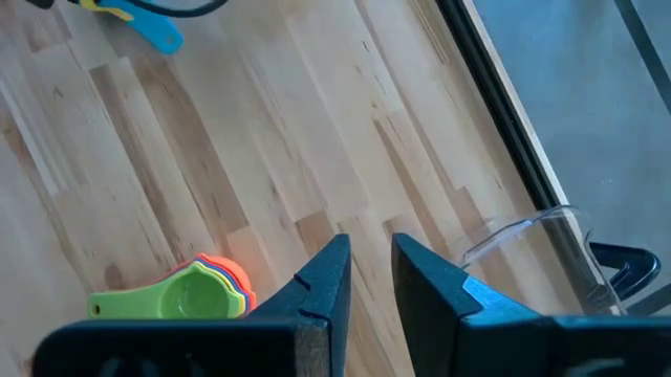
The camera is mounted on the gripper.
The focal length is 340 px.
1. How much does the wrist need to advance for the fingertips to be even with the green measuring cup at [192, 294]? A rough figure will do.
Roughly 7 inches.
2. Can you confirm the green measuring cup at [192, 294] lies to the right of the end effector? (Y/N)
N.
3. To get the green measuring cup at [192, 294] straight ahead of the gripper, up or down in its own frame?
Down.
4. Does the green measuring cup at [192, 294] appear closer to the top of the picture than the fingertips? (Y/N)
N.
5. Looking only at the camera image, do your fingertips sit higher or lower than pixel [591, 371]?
Higher.
